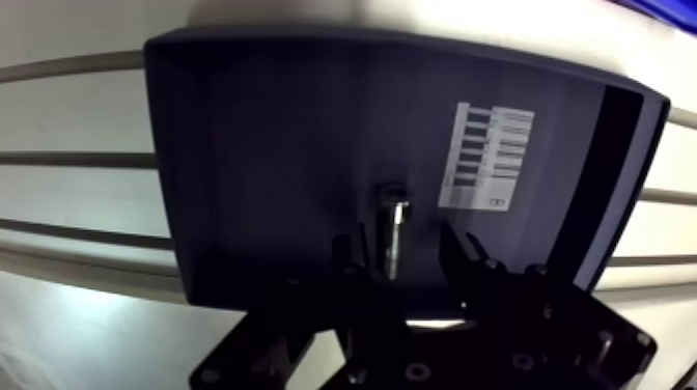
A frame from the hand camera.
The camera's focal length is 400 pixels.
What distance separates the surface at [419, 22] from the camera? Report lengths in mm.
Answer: Close to 142 mm.
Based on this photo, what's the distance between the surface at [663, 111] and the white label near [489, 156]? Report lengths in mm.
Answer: 86 mm or so.
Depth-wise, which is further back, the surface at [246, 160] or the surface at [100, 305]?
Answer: My answer is the surface at [100, 305].
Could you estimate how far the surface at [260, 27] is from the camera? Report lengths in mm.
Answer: About 136 mm.
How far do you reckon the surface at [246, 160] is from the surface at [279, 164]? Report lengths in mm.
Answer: Straight line: 15 mm.
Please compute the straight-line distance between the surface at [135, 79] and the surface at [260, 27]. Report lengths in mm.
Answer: About 65 mm, straight-line.
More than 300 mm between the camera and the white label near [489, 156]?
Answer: No.
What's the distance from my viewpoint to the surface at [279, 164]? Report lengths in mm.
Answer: The depth is 170 mm.
